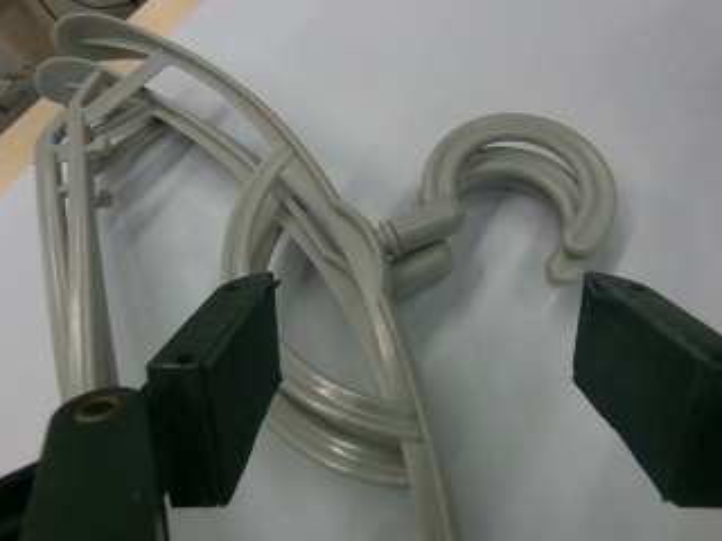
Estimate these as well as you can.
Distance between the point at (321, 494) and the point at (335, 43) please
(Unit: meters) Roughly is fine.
0.24 m

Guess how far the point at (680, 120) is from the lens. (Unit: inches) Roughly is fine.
8 in

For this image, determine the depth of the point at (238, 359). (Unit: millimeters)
81 mm

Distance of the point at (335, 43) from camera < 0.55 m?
yep

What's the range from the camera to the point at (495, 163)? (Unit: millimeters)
186 mm

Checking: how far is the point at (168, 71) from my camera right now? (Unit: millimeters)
311 mm

